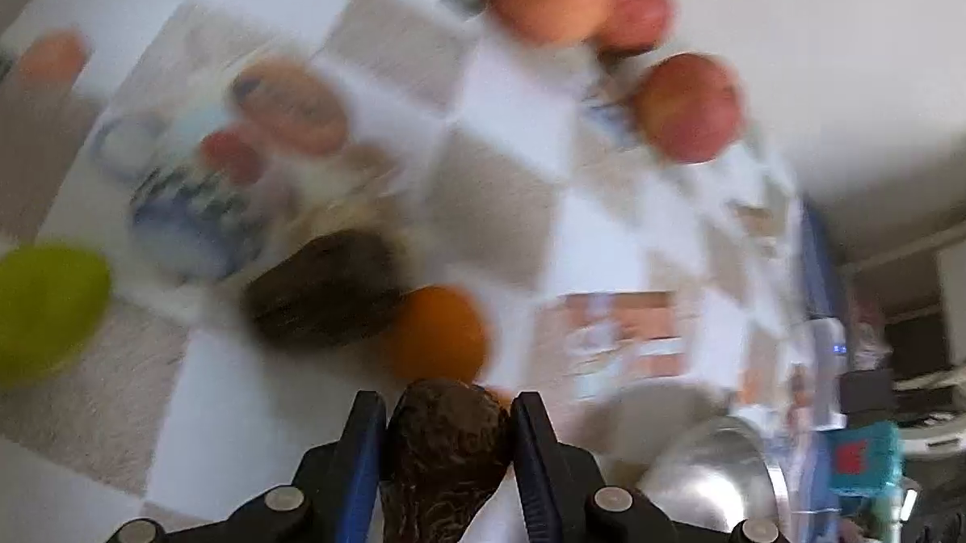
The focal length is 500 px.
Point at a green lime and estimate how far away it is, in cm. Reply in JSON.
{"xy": [35, 309], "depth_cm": 9.7}
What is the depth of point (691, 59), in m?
0.276
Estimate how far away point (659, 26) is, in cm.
28.8
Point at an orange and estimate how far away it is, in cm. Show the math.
Position in the image: (439, 334)
Edges: (389, 333), (489, 334)
Apparent size = √((489 - 389)² + (334 - 333)²) = 100 px
Physical size ≈ 3.4 cm
Distance from the camera = focal length · physical size / apparent size = 500 · 3.4 / 100 = 17.0 cm
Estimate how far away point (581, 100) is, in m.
0.279
